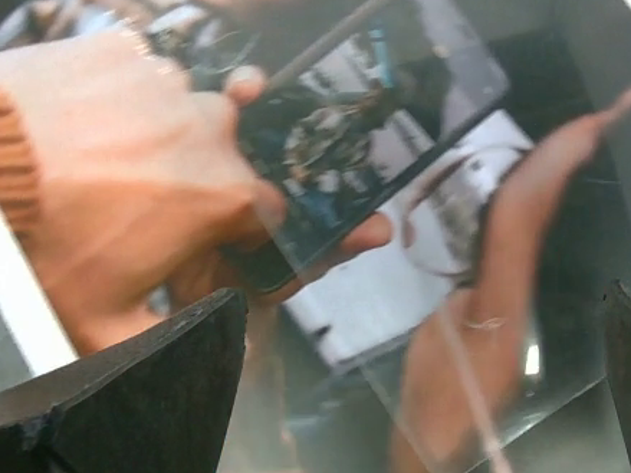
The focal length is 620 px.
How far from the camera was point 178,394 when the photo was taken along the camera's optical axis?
115 mm

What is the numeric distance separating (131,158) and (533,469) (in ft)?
0.672

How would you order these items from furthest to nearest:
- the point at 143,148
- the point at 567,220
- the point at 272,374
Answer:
the point at 143,148, the point at 272,374, the point at 567,220

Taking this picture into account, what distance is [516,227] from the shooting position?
233 mm

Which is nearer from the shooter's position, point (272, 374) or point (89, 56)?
point (272, 374)

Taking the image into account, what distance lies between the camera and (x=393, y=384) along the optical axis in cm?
23.9

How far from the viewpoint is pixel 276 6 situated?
270 mm

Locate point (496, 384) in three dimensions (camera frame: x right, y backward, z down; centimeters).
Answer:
(6.9, -22.8, 5.6)

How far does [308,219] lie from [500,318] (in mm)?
86

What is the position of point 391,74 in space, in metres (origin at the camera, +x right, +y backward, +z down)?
(0.032, -0.253, -0.067)

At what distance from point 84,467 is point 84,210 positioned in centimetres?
20.9

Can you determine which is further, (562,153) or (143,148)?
(143,148)

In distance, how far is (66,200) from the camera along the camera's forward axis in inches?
11.13

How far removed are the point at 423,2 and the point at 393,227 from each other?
95mm

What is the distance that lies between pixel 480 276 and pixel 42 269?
7.13 inches

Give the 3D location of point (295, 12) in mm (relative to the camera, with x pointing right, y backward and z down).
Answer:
(-7, -267, -95)

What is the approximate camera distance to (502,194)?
9.30 inches

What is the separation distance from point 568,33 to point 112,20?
0.641 feet

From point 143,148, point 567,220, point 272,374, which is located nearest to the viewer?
point 567,220

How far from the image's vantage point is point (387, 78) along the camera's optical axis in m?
0.254

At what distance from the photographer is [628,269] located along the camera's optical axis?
22.0 centimetres

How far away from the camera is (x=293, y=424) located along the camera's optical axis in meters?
0.247

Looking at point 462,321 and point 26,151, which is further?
point 26,151
